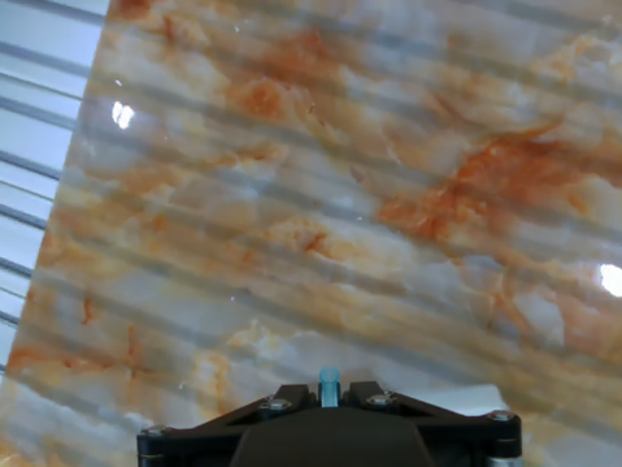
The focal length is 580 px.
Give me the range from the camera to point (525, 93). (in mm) 380 mm
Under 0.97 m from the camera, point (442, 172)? yep
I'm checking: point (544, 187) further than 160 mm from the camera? yep
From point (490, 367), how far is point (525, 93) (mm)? 183 mm
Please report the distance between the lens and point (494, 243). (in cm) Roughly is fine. 39 cm
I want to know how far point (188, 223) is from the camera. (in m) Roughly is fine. 0.44 m
